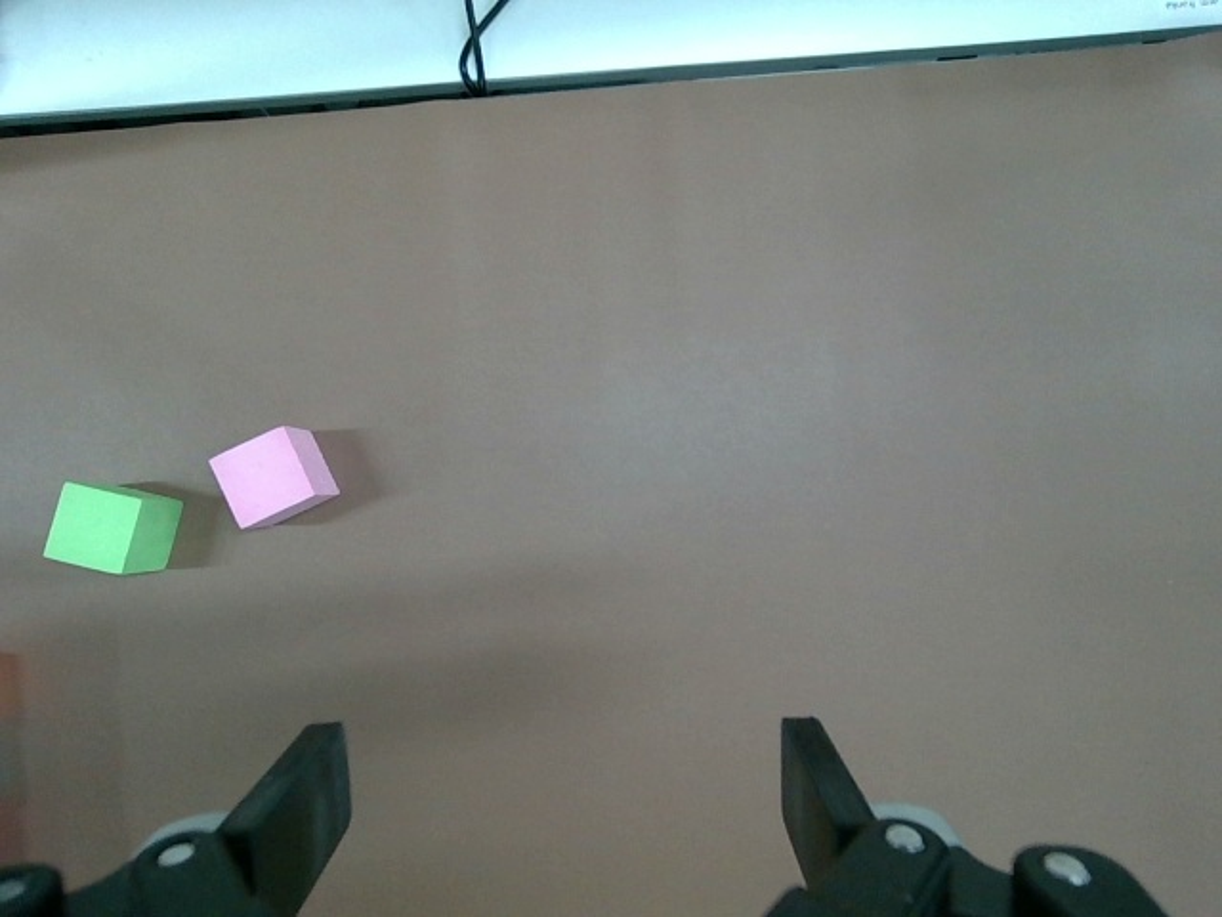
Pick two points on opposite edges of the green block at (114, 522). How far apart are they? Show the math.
Actual size ≈ 6.3 cm
Edge pixels: (104, 569), (123, 488)
Apparent size = √((123 − 104)² + (569 − 488)²) = 83 px
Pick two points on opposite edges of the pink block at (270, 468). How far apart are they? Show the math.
Actual size ≈ 6.4 cm
Edge pixels: (256, 438), (291, 514)
Apparent size = √((291 − 256)² + (514 − 438)²) = 84 px
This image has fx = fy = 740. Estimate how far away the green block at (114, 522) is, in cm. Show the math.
Distance from the camera = focal length × actual size / apparent size = 740 × 6.3 / 83 = 56.2 cm
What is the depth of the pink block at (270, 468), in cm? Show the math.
Distance from the camera = focal length × actual size / apparent size = 740 × 6.4 / 84 = 56.4 cm
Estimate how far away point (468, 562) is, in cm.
62.0
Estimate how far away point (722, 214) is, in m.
0.636
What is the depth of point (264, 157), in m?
0.628
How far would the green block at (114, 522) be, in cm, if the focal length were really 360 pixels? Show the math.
Distance from the camera = focal length × actual size / apparent size = 360 × 6.3 / 83 = 27.3 cm
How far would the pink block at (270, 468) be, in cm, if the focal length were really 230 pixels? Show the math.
Distance from the camera = focal length × actual size / apparent size = 230 × 6.4 / 84 = 17.5 cm
